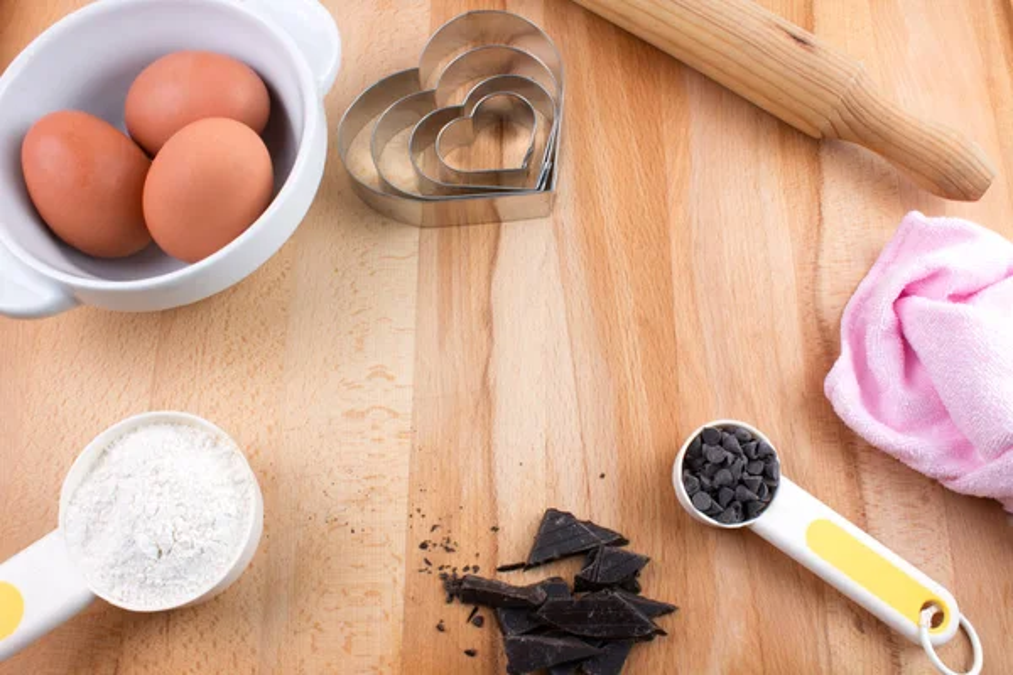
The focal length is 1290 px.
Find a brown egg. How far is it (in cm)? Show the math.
Location: (86, 183)
Endpoints: (46, 115), (130, 253)
Apparent size = √((130 − 46)² + (253 − 115)²) = 162 px
Actual size ≈ 5.6 cm
Depth = focal length × actual size ÷ apparent size = 1290 × 5.6 ÷ 162 = 44.6 cm
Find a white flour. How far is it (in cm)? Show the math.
Location: (161, 515)
Endpoints: (90, 583), (232, 444)
Apparent size = √((232 − 90)² + (583 − 444)²) = 199 px
Actual size ≈ 6.9 cm
Depth = focal length × actual size ÷ apparent size = 1290 × 6.9 ÷ 199 = 44.7 cm
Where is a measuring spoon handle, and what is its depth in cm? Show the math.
Location: (855, 564)
Endpoints: (770, 503), (956, 631)
Apparent size = √((956 − 770)² + (631 − 503)²) = 226 px
Actual size ≈ 8.0 cm
Depth = focal length × actual size ÷ apparent size = 1290 × 8.0 ÷ 226 = 45.7 cm
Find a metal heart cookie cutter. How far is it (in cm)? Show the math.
Location: (453, 118)
Endpoints: (365, 201), (556, 49)
Apparent size = √((556 − 365)² + (201 − 49)²) = 244 px
Actual size ≈ 9.9 cm
Depth = focal length × actual size ÷ apparent size = 1290 × 9.9 ÷ 244 = 52.3 cm
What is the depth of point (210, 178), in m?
0.43
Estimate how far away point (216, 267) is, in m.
0.44
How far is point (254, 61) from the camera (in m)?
0.47
